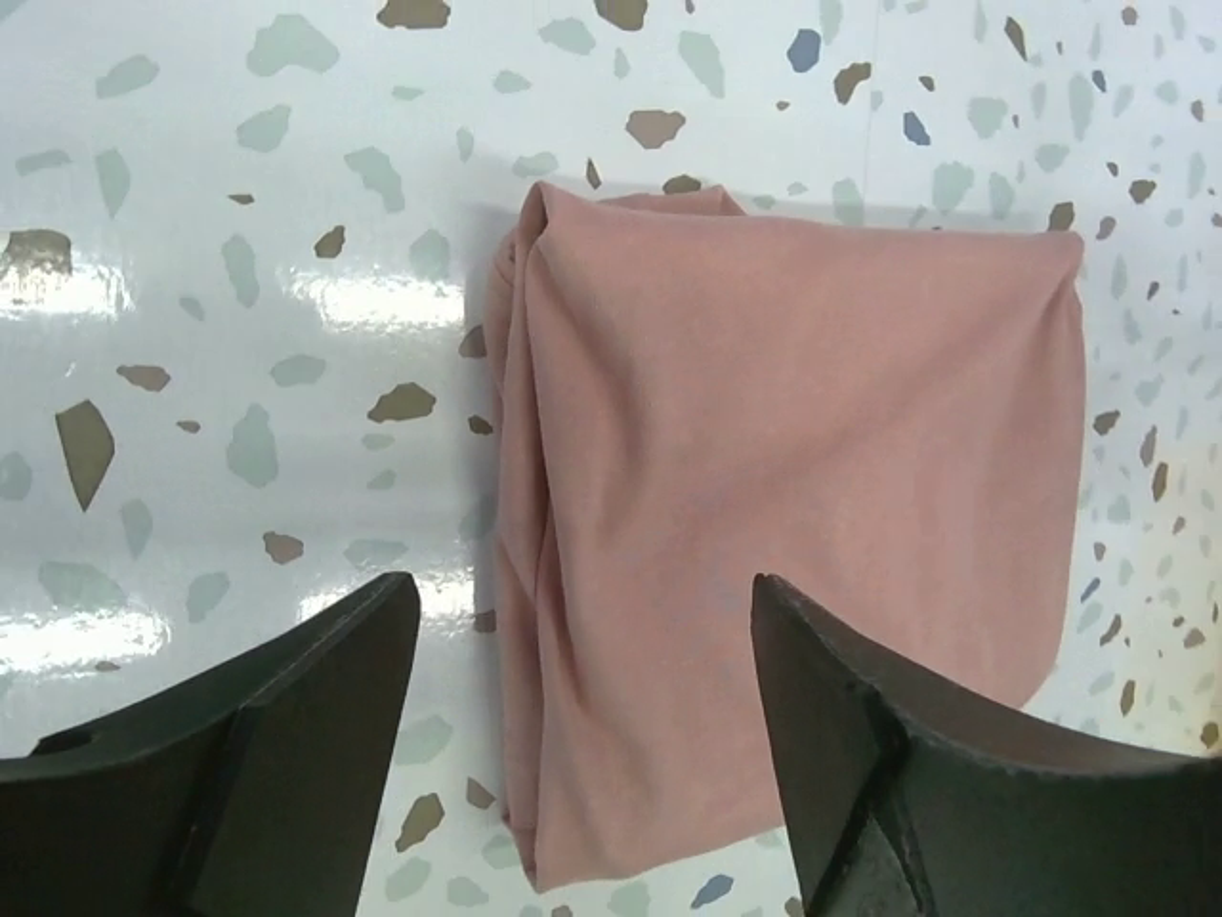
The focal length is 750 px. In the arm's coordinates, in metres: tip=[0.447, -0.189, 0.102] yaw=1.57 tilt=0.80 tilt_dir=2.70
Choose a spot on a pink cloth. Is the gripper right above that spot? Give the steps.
Pink cloth: at (837, 409)
Going straight down, the gripper lands at: (474, 506)
Offset right in the picture ≈ 0.107 m
Offset up in the picture ≈ 0.031 m
Picture right, in the arm's axes = (cos(yaw), sin(yaw)) = (cos(1.57), sin(1.57)) = (0.001, 1.000)
Picture up, in the arm's axes = (-sin(yaw), cos(yaw)) = (-1.000, 0.001)
Move = offset right × picture right + offset up × picture up = 0.107 × (0.001, 1.000) + 0.031 × (-1.000, 0.001) = (-0.031, 0.107) m
Target = tip + move = (0.447, -0.189) + (-0.031, 0.107) = (0.416, -0.082) m
Length of the move = √((-0.031)² + 0.107²) = 0.111 m
Lined up (within 0.02 m)? 0.111 ≥ 0.02, so no
